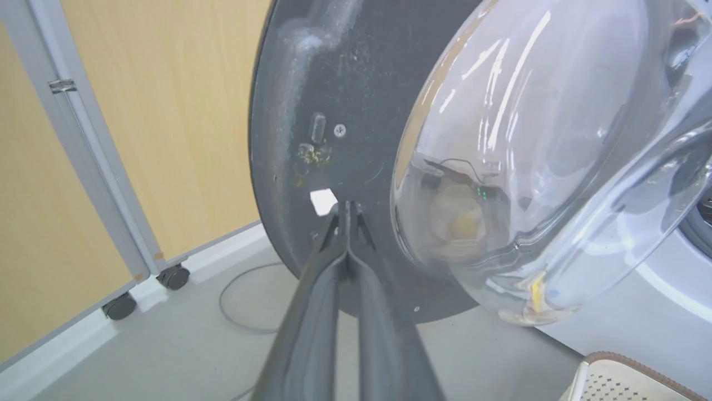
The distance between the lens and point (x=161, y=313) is 25.7 inches.
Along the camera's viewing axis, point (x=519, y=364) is 21.2 inches out.
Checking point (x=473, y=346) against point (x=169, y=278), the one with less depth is point (x=473, y=346).
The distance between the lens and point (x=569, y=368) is 20.6 inches.
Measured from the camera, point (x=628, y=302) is 17.1 inches away.
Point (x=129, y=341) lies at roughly 23.2 inches from the camera.
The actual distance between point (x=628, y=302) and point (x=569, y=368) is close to 7.6 inches.
